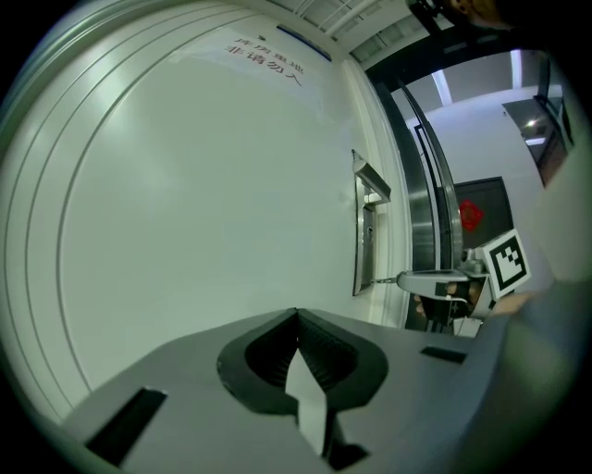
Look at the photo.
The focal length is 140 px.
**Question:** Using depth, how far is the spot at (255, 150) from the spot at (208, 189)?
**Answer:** 8.1 cm

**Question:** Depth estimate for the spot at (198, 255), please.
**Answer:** 12.0 cm

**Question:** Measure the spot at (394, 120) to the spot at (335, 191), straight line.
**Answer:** 80.6 cm

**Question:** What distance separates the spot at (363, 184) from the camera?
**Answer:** 28.3 cm

